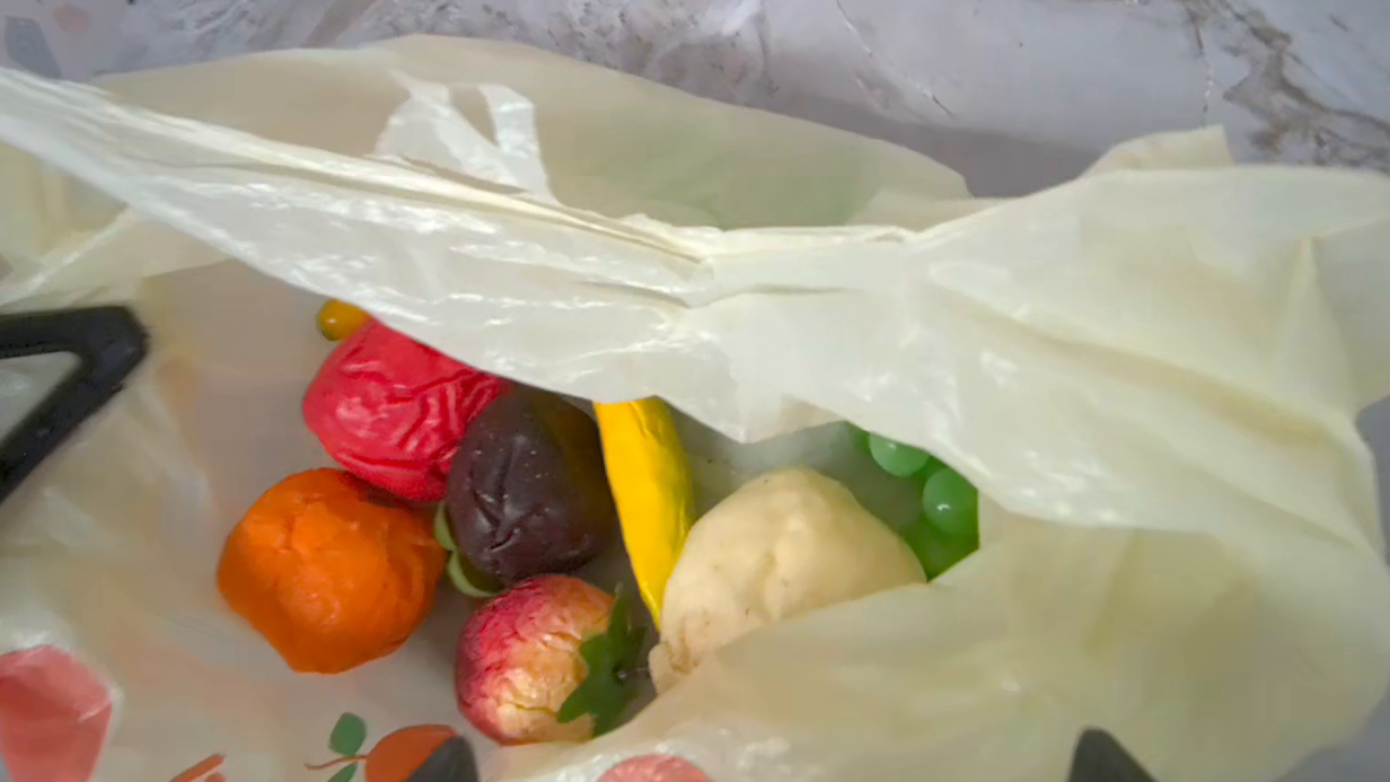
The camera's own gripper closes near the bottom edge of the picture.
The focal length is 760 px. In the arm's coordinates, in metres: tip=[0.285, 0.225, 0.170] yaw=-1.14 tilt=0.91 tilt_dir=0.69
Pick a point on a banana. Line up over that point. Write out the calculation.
Banana: pixel (644, 479)
Where the gripper would land: (942, 732)
Offset right in the image ≈ -0.083 m
Offset up in the image ≈ 0.068 m
Image right, in the arm's axes = (cos(yaw), sin(yaw)) = (cos(-1.14), sin(-1.14)) = (0.418, -0.909)
Image up, in the arm's axes = (-sin(yaw), cos(yaw)) = (0.909, 0.418)
Move = offset right × image right + offset up × image up = -0.083 × (0.418, -0.909) + 0.068 × (0.909, 0.418) = (0.027, 0.104) m
Goal = tip + move = (0.285, 0.225) + (0.027, 0.104) = (0.312, 0.329) m
Length of the move = √(0.027² + 0.104²) = 0.107 m
Already lined up (within 0.02 m)? 0.107 ≥ 0.02, so no
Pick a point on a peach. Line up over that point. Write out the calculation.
Peach: pixel (536, 661)
Where the gripper would land: (942, 732)
Offset right in the image ≈ -0.111 m
Offset up in the image ≈ 0.017 m
Image right, in the arm's axes = (cos(yaw), sin(yaw)) = (cos(-1.14), sin(-1.14)) = (0.418, -0.909)
Image up, in the arm's axes = (-sin(yaw), cos(yaw)) = (0.909, 0.418)
Move = offset right × image right + offset up × image up = -0.111 × (0.418, -0.909) + 0.017 × (0.909, 0.418) = (-0.031, 0.108) m
Goal = tip + move = (0.285, 0.225) + (-0.031, 0.108) = (0.254, 0.333) m
Length of the move = √((-0.031)² + 0.108²) = 0.112 m
Already lined up (within 0.02 m)? 0.112 ≥ 0.02, so no
